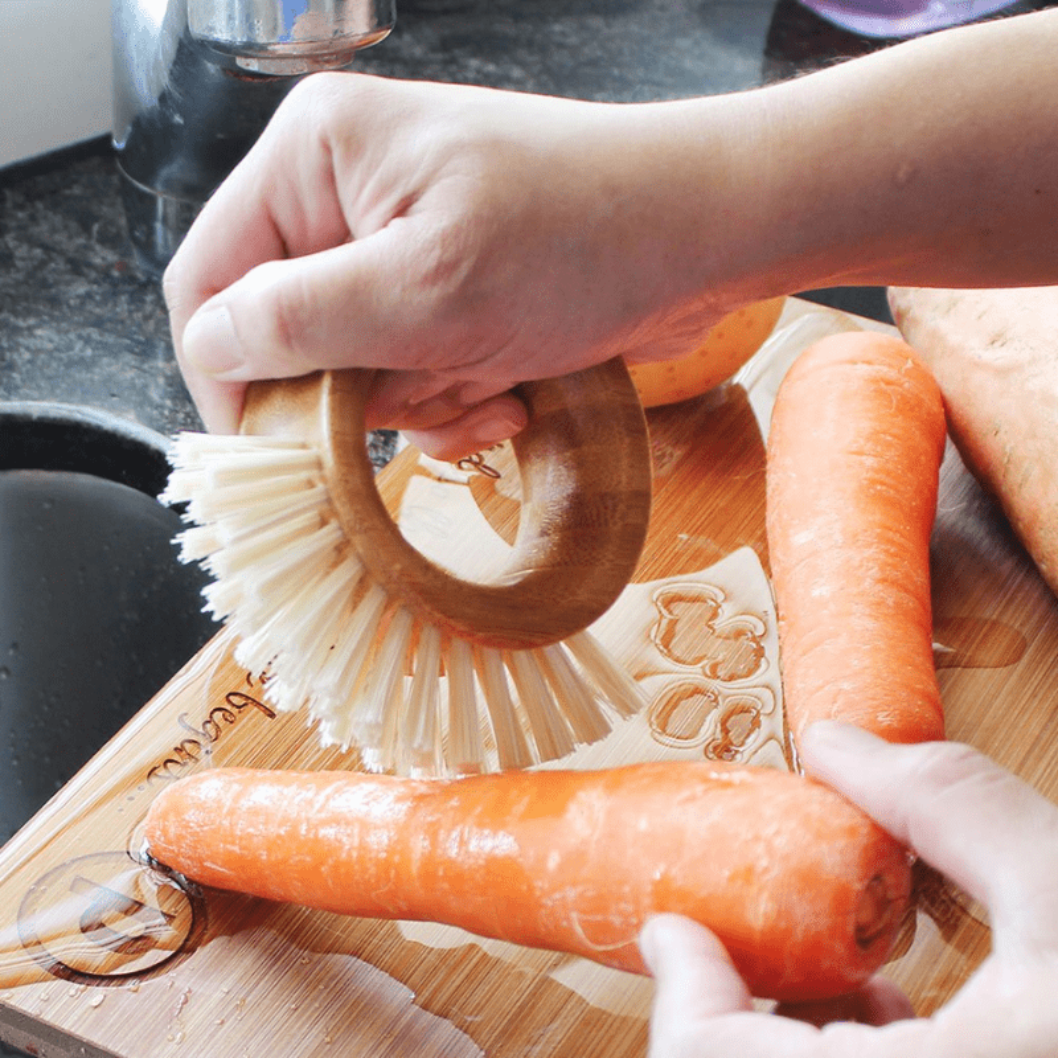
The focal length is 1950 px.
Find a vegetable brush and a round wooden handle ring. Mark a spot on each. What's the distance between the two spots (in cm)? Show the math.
Vegetable brush: at (400, 602), depth: about 37.8 cm
Round wooden handle ring: at (553, 521), depth: about 40.8 cm
Offset in the image plane: about 3.4 cm
Depth offset = 40.8 - 37.8 = 3.0 cm
Distance = sqrt(offset in the image plane^2 + depth offset^2) = sqrt(3.4^2 + 3.0^2) = 4.5 cm
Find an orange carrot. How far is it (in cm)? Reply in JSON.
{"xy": [564, 857], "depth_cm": 37.9}
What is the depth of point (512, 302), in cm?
38.1
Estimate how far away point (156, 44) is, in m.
0.539
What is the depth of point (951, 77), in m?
0.389
